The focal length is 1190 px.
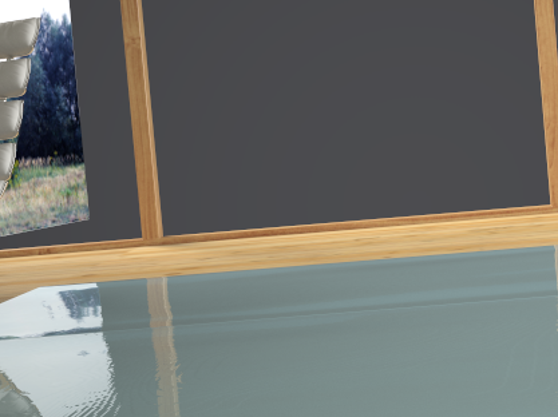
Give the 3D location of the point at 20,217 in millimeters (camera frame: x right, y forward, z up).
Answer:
(-1184, 5667, -36)

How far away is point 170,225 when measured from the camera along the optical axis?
5568mm

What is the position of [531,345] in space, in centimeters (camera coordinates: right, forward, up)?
(52, 241, -28)

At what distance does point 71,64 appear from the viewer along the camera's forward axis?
5572 mm

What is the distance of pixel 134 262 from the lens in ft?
16.0

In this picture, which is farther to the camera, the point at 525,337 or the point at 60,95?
the point at 60,95

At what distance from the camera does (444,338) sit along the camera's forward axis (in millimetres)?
2580

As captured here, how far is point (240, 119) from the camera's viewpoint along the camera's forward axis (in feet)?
18.0

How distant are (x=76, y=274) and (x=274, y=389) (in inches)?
98.2

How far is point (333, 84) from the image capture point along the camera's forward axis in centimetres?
540

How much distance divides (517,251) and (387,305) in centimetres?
101

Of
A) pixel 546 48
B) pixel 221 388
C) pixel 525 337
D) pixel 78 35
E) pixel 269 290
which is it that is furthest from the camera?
pixel 78 35

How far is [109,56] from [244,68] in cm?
63

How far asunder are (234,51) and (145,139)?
577 millimetres

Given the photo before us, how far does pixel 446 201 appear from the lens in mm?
5368

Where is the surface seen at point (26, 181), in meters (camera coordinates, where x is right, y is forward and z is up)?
(-1.16, 5.65, 0.13)

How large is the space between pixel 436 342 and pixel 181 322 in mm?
877

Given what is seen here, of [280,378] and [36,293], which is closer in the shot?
[280,378]

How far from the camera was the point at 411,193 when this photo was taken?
539 centimetres

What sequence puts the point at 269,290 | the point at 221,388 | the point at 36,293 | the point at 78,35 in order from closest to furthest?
the point at 221,388
the point at 269,290
the point at 36,293
the point at 78,35

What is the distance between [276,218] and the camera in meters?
5.49

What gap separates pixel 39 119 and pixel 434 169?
183 cm

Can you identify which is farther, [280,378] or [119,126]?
[119,126]
